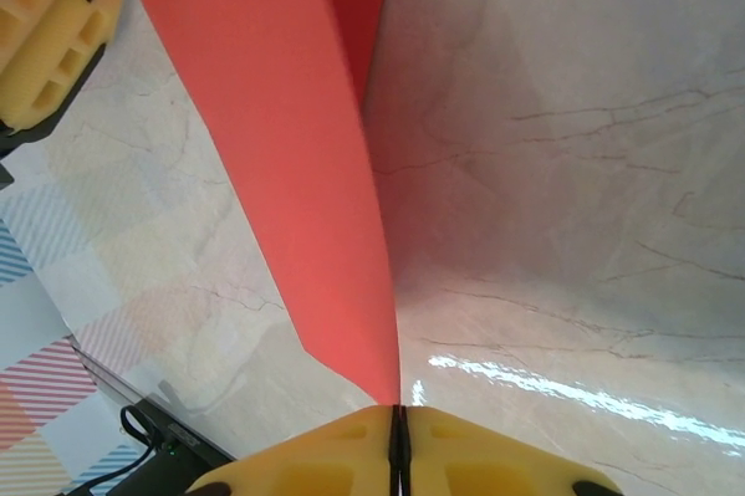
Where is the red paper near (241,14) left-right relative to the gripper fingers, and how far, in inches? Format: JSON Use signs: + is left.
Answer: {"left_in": 1.5}
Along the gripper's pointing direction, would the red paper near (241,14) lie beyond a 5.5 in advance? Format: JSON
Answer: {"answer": false}
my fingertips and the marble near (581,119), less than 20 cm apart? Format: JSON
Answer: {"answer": true}
